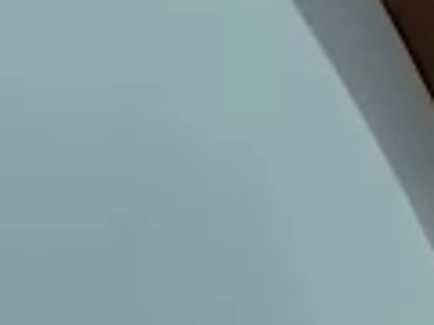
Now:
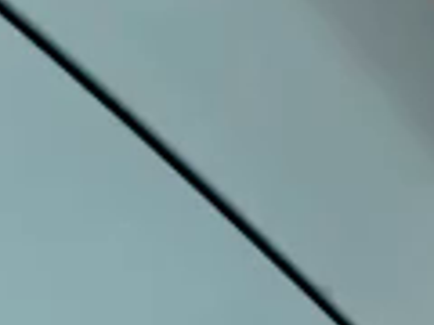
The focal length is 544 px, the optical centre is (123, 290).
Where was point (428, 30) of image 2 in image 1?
[392, 71]
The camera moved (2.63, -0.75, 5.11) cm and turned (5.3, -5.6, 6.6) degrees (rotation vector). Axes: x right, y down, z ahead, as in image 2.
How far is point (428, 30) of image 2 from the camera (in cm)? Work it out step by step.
Same point in image 1: (392, 71)
Lens distortion: too large to triangulate
Depth ≈ 11.6 cm
